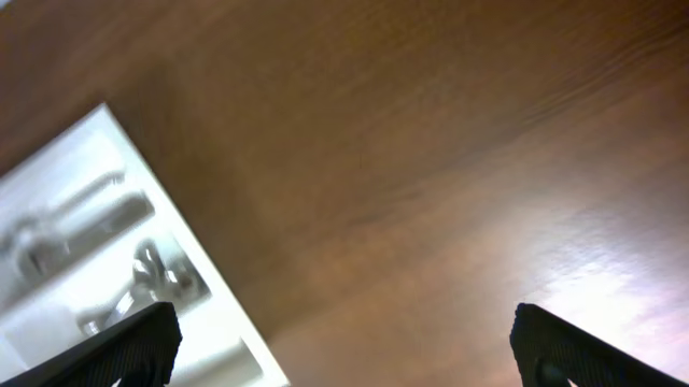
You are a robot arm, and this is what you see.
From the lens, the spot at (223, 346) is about 41.4 cm away.
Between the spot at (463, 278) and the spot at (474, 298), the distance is 2.5 cm.
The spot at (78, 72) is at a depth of 39.5 cm.
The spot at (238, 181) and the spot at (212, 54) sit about 14.1 cm from each other.
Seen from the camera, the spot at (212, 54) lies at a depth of 38.0 cm.
